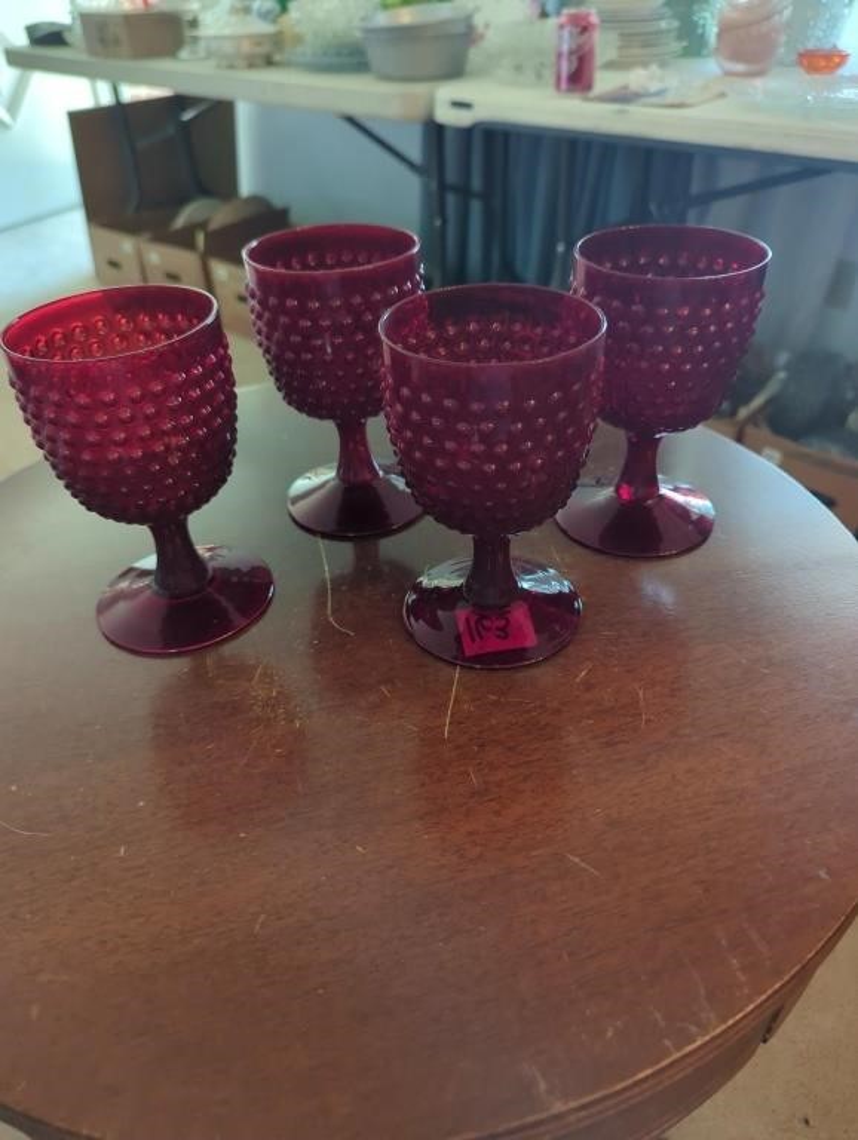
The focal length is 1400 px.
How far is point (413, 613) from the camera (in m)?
0.580
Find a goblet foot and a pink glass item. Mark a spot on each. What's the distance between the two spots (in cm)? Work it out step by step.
Goblet foot: at (487, 627), depth ≈ 56.4 cm
Pink glass item: at (492, 454), depth ≈ 50.2 cm
Difference across the image ≈ 6.4 cm
Depth difference = 56.4 - 50.2 = 6.2 cm
Distance = √(difference across the image² + depth difference²) = √(6.4² + 6.2²) = 8.9 cm
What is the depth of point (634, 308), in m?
0.561
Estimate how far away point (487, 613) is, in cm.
56.8
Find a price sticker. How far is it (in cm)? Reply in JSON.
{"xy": [495, 630], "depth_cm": 56.3}
